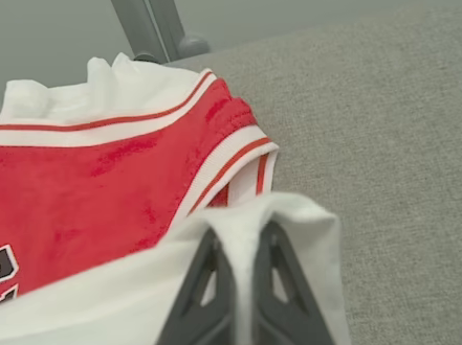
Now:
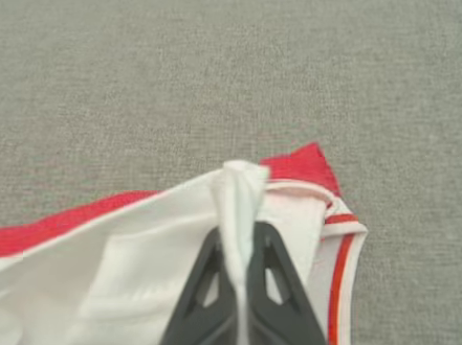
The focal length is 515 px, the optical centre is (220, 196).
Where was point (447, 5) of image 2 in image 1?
[388, 38]
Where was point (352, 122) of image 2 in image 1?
[319, 143]
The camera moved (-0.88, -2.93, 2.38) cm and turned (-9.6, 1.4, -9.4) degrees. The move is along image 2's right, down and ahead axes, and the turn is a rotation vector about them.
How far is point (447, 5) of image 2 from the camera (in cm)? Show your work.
Same point in image 1: (388, 38)
Lens distortion: small
With the camera's turn undone = (388, 38) rotated by (9.6, -1.4, 9.4) degrees = (417, -29)
Shift in y = -29 - 5 = -34 px
Pixels from centre = -29 - 196 = -225 px
Depth = (focal length · move down - pixels from centre · move ahead) / shift = (515 · (-2.93) - (-225) · 2.38) / (-34) = (-1508.95 - (-535.5)) / (-34) = -973.45 / (-34) = 28.6 cm
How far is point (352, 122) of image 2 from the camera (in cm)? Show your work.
Same point in image 1: (319, 143)
Lens distortion: small
With the camera's turn undone = (319, 143) rotated by (9.6, -1.4, 9.4) degrees = (323, 71)
Shift in y = 71 - 122 = -51 px
Pixels from centre = 71 - 196 = -125 px
Depth = (focal length · move down - pixels from centre · move ahead) / shift = (515 · (-2.93) - (-125) · 2.38) / (-51) = (-1508.95 - (-297.5)) / (-51) = -1211.45 / (-51) = 23.8 cm
